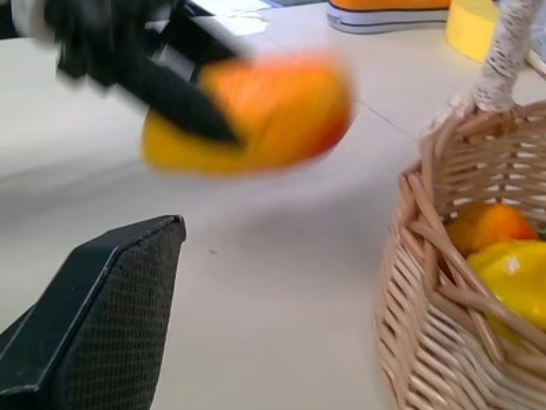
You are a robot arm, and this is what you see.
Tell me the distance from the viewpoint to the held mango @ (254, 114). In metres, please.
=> 0.233
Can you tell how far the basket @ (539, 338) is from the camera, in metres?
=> 0.150
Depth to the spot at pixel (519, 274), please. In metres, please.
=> 0.210
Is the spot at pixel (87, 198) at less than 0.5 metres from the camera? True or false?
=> true
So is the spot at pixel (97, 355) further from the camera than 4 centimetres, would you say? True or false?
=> true
